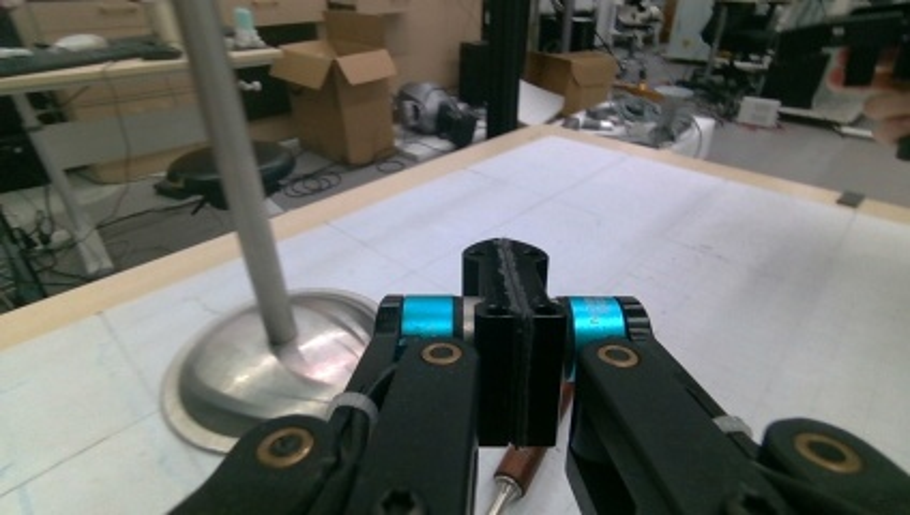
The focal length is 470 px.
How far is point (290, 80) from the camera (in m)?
2.285
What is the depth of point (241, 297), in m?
0.366
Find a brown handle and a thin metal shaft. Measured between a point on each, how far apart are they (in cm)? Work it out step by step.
Brown handle: pixel (520, 464), depth ~ 22.9 cm
Thin metal shaft: pixel (232, 129), depth ~ 22.0 cm
Gap in the image plane ~ 21.3 cm
Depth gap = 22.9 - 22.0 = 0.9 cm
Distance = sqrt(gap in the image plane**2 + depth gap**2) = sqrt(21.3**2 + 0.9**2) = 21.3 cm
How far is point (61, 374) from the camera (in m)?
0.295
